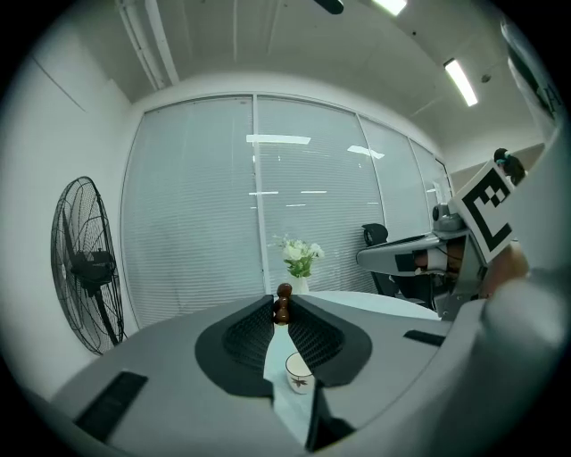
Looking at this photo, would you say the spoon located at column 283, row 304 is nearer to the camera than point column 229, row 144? yes
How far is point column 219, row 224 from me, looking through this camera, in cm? roughly 79.1 centimetres
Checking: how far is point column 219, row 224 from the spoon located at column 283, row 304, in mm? roughly 806 millimetres
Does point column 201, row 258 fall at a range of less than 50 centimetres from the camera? no
